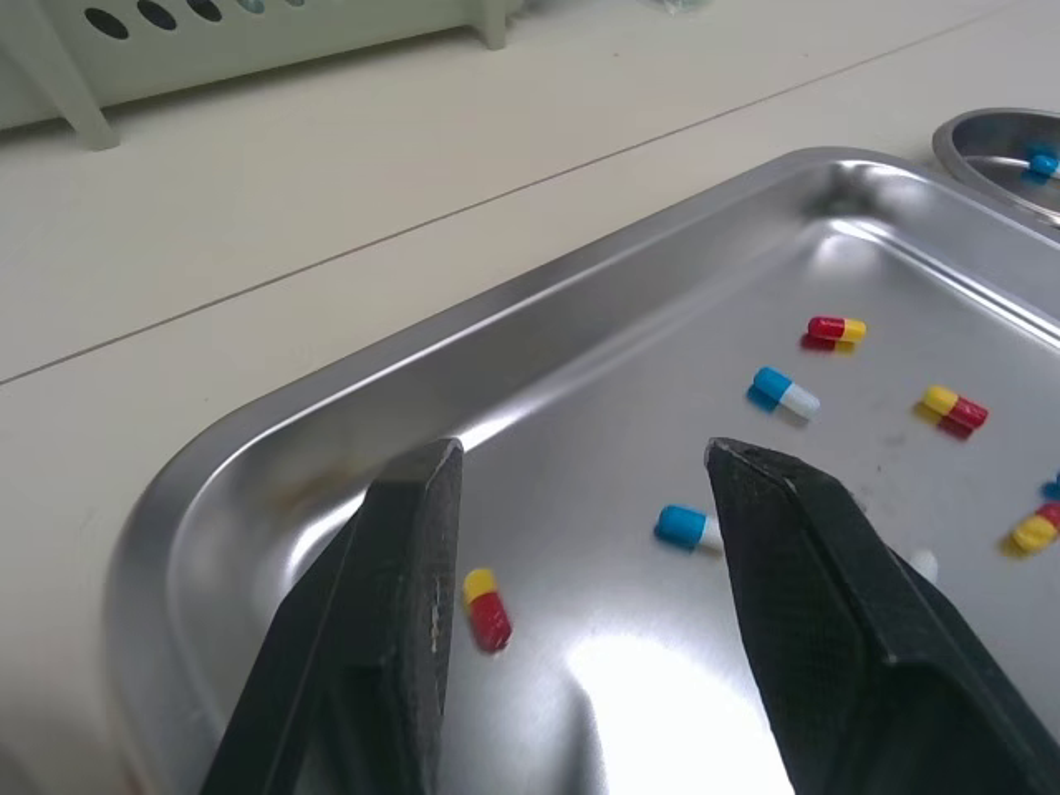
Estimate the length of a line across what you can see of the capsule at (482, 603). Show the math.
Physical span: about 1.9 cm
Endpoints: (472, 572), (499, 650)
Span in the image = sqrt((499 - 472)^2 + (650 - 572)^2) = 83 px
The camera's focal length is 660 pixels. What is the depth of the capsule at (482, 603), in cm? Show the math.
Distance = focal length * physical span / span in the image = 660 * 1.9 / 83 = 15.1 cm
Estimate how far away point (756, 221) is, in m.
0.253
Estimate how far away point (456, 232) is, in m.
0.252
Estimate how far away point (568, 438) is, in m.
0.189
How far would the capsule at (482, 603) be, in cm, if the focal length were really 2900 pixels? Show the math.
Distance = focal length * physical span / span in the image = 2900 * 1.9 / 83 = 66.4 cm
